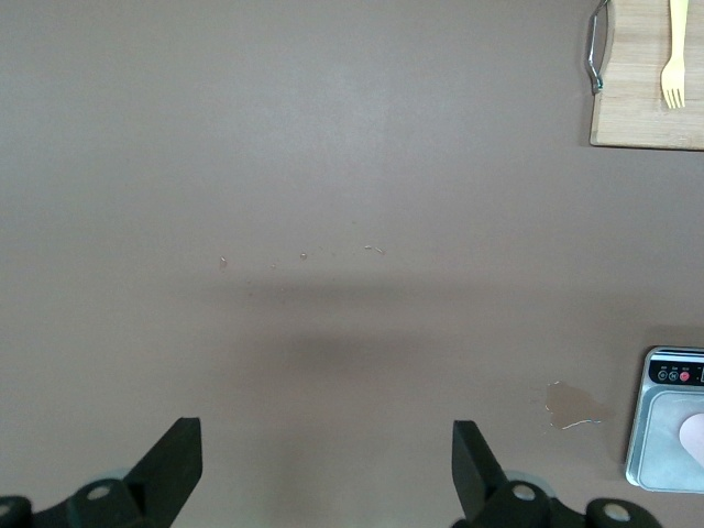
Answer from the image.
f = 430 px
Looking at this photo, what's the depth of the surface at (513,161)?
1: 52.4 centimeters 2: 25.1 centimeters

1

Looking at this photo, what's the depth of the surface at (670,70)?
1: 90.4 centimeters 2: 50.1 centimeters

2

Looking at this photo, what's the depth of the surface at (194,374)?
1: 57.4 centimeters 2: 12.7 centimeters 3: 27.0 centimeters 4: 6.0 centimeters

1

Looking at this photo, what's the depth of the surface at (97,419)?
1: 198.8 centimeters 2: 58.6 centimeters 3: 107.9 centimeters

2

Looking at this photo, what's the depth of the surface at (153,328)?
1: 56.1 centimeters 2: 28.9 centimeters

1

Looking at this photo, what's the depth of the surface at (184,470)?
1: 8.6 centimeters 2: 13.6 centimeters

2

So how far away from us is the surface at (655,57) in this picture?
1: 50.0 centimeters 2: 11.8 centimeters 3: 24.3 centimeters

1

